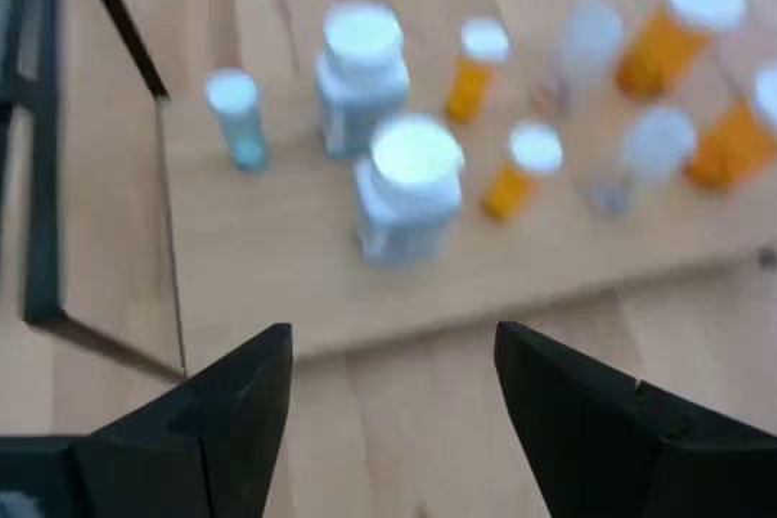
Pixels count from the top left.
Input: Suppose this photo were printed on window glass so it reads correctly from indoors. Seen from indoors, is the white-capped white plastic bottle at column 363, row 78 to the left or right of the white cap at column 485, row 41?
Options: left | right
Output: left
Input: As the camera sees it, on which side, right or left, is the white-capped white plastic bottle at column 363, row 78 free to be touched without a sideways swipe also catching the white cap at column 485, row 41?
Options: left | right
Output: left
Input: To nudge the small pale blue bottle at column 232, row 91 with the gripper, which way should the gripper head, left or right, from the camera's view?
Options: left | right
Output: left
